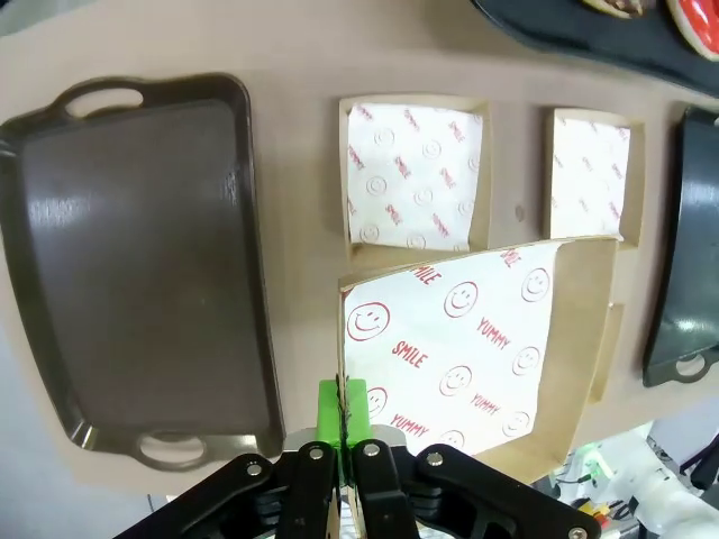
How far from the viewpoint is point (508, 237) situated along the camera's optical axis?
39.3cm

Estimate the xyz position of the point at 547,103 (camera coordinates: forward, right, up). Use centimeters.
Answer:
(35.3, 18.9, 17.1)

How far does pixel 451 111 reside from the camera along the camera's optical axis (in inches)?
13.63

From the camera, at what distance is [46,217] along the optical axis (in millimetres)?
326

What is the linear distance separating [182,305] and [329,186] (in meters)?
0.183

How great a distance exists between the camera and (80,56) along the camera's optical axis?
0.287m

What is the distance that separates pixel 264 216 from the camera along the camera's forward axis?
14.17 inches

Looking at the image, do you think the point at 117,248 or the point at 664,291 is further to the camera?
the point at 664,291

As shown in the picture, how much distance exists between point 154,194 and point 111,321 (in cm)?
14.4

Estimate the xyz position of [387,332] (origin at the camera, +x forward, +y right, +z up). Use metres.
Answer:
(0.157, 0.011, -0.023)

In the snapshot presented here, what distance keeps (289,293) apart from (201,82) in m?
0.210

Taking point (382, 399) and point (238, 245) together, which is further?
point (238, 245)

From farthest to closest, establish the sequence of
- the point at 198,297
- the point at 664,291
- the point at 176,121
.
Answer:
the point at 664,291 → the point at 198,297 → the point at 176,121

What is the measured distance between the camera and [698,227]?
1.357ft

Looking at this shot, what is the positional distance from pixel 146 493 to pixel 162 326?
279 mm

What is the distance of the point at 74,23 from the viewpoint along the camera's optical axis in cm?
27.4

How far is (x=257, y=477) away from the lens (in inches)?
3.53

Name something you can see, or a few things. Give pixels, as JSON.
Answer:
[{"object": "donuts", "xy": [697, 15]}]
